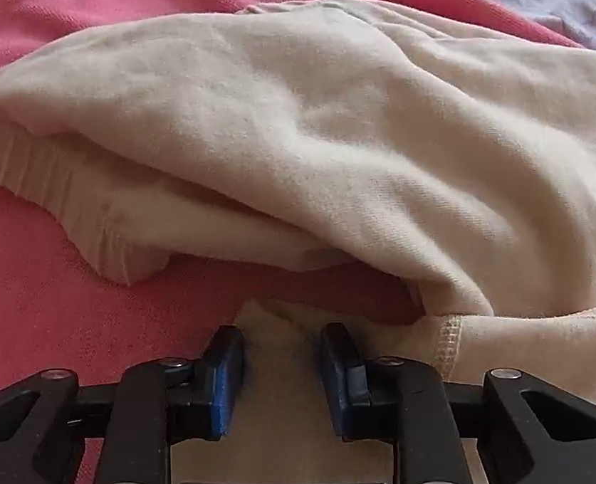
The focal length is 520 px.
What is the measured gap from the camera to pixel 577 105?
17.7 cm

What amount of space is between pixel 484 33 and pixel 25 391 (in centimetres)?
20.2

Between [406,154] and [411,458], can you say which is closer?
[411,458]

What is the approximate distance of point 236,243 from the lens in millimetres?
137

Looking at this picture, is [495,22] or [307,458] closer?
[307,458]

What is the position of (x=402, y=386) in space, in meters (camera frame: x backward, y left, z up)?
(-0.087, -0.018, -0.025)

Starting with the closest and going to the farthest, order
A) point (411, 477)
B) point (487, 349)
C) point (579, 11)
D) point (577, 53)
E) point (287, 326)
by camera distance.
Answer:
point (411, 477) → point (487, 349) → point (287, 326) → point (577, 53) → point (579, 11)

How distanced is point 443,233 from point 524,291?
0.029 metres

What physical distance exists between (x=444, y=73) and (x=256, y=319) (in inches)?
3.95

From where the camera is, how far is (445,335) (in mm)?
126

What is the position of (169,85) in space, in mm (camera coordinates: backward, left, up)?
(-136, 34, 42)

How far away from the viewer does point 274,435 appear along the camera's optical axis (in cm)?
13.9

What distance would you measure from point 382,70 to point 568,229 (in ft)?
0.227

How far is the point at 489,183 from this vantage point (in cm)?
13.8

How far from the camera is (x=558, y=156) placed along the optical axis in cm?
14.5

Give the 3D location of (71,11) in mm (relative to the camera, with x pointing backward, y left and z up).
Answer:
(-210, 103, 104)

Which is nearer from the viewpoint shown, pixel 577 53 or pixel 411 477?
pixel 411 477

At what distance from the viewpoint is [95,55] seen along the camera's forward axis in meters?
0.144

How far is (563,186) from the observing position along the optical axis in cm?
13.9

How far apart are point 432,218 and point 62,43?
128mm

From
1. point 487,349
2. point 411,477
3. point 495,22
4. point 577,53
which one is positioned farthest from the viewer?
point 495,22

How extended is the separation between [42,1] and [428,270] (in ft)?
0.693

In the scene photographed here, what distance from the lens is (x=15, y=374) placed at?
0.148 metres
